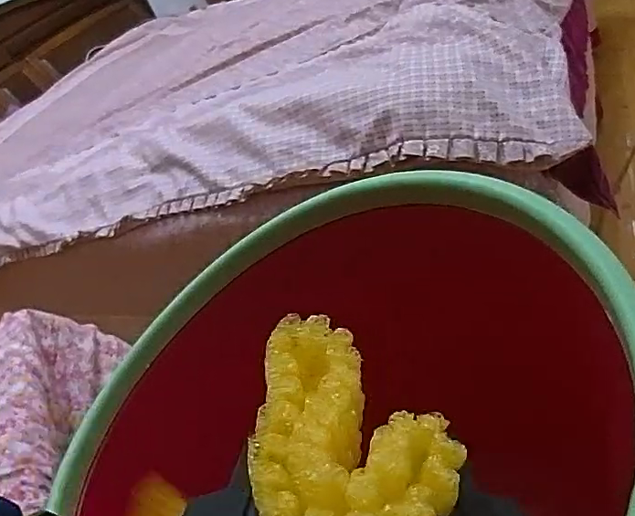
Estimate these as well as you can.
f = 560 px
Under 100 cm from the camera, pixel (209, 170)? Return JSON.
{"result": true}

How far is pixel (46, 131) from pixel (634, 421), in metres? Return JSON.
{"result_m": 1.880}

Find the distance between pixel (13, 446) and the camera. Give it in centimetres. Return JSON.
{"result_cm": 27.6}

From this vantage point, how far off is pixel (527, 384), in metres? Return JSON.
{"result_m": 0.253}

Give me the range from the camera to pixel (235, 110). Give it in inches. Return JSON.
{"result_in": 29.5}

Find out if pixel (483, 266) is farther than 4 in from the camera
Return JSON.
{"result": true}

